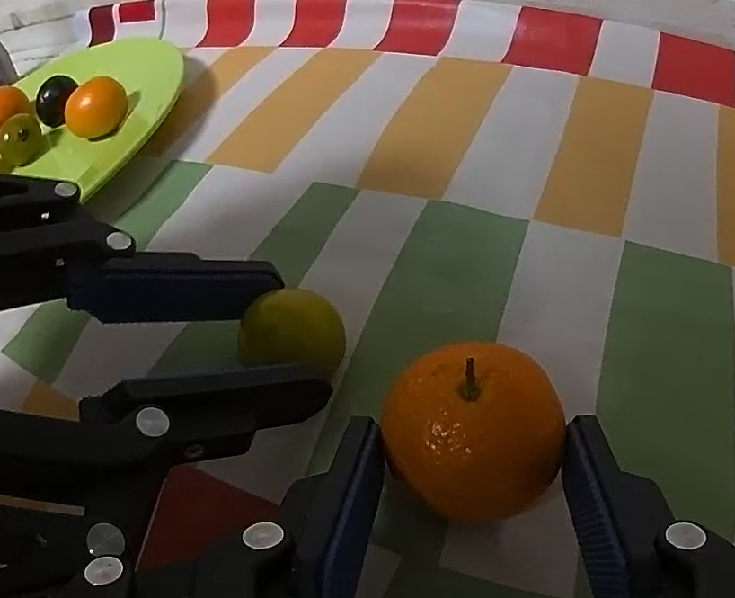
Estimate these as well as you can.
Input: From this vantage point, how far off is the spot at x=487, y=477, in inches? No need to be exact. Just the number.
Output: 4
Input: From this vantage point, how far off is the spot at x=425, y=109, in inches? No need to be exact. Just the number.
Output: 9
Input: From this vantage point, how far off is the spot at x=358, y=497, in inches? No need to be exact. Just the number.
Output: 4
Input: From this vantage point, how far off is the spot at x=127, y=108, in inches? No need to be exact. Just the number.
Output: 10
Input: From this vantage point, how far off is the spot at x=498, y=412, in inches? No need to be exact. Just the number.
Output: 4
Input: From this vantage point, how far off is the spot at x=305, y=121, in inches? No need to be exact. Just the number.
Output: 10
